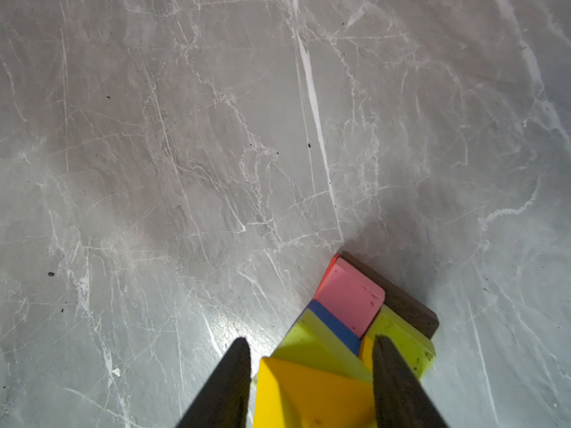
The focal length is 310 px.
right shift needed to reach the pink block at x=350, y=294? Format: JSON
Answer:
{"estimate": true}
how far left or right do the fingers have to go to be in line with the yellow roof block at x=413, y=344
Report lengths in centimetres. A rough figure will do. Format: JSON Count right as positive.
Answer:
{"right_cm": 5}
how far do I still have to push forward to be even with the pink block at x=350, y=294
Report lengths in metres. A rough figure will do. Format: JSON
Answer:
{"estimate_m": 0.05}
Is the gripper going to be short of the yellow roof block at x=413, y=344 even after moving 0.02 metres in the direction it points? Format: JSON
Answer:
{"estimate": true}
